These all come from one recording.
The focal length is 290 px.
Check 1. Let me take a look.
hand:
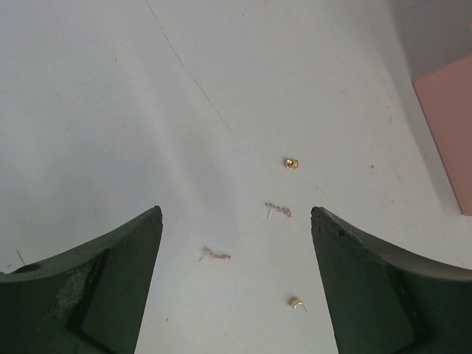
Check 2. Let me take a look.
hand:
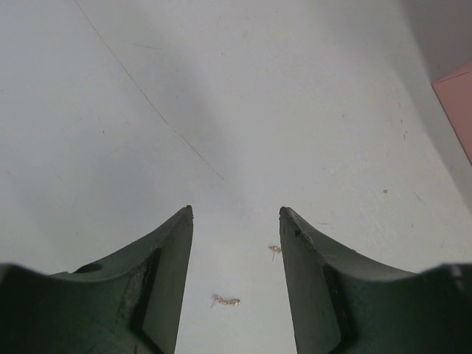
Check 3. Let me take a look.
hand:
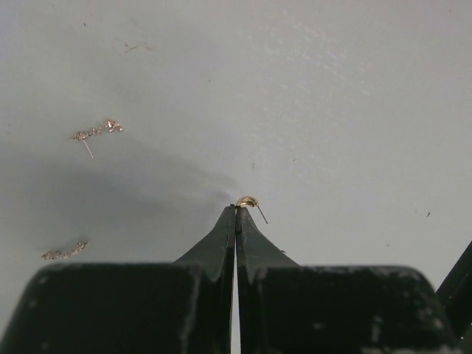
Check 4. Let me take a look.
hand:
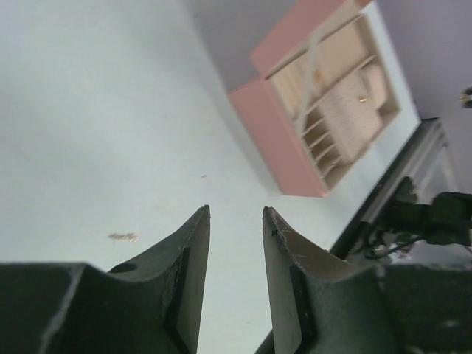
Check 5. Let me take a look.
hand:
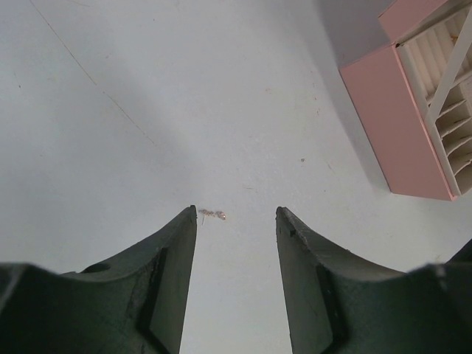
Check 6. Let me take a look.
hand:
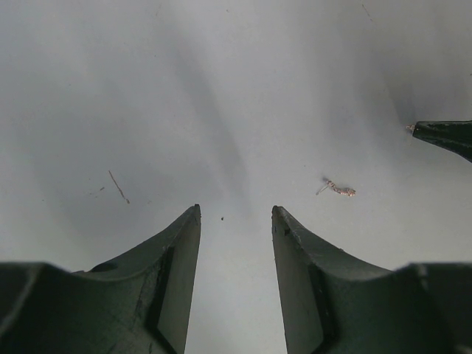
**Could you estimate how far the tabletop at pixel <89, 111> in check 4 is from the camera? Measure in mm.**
296 mm.

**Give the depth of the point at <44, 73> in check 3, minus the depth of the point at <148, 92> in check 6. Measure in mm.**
-38 mm.

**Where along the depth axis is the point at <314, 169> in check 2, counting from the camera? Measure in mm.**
281 mm.

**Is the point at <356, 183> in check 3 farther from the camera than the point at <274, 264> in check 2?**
Nope.

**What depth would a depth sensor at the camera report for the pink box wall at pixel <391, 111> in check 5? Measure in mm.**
302 mm.

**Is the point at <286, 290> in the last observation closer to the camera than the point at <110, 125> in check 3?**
Yep.

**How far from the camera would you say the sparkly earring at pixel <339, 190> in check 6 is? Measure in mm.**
213 mm.

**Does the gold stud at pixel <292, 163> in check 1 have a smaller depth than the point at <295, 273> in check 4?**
Nope.

